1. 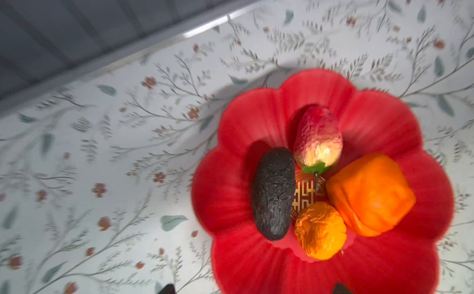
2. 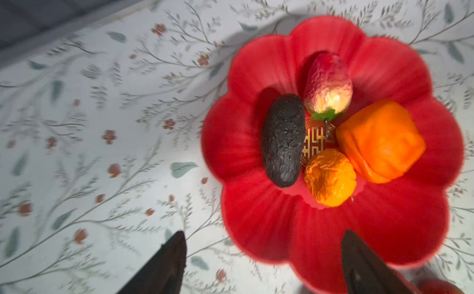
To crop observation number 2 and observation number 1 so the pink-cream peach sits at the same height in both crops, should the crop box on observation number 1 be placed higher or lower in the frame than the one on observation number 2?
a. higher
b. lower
b. lower
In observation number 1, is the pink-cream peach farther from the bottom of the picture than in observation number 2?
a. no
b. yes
a. no
